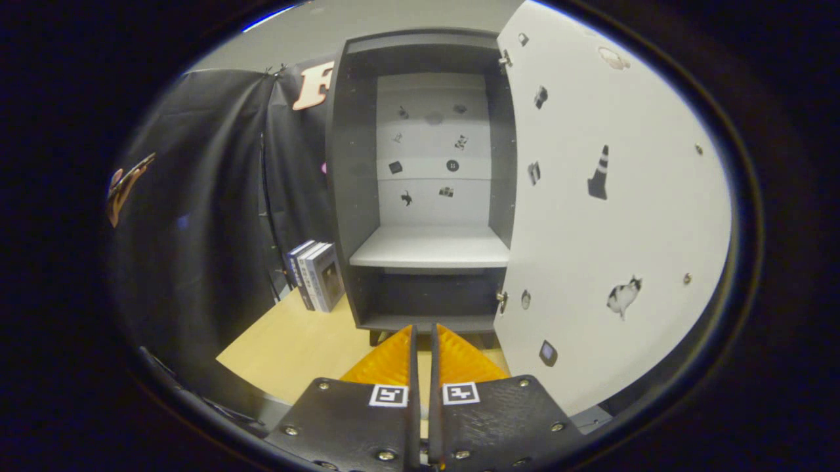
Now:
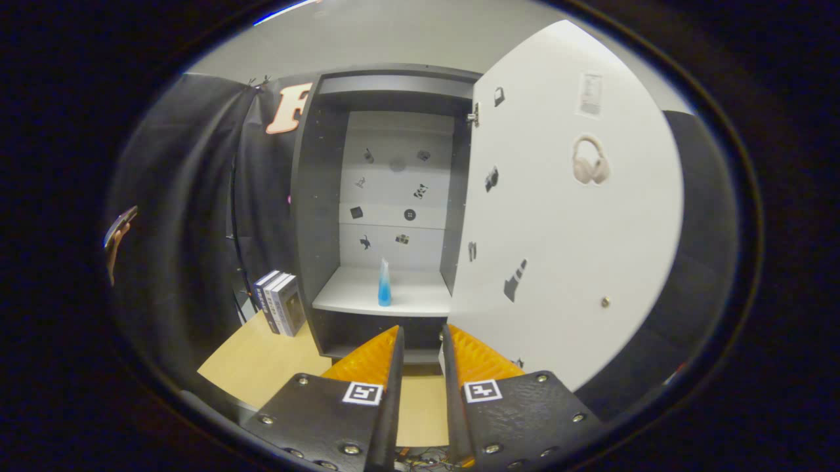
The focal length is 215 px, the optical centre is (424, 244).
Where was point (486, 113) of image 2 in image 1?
[516, 54]
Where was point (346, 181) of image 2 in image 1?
[382, 138]
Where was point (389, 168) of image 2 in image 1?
[426, 122]
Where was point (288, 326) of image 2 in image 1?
[324, 300]
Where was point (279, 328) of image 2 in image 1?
[314, 304]
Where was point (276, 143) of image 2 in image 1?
[305, 117]
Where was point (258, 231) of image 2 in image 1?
[292, 204]
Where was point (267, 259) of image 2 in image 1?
[302, 232]
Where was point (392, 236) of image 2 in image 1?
[435, 190]
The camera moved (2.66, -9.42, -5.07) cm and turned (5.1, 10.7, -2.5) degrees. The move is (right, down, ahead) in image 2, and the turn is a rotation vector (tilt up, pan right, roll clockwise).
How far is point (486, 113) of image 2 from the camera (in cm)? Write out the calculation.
Same point in image 1: (516, 54)
Lens distortion: too large to triangulate
Depth: about 28.0 cm
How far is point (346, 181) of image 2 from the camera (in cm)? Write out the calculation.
Same point in image 1: (382, 138)
Lens distortion: too large to triangulate
Depth: about 61.5 cm
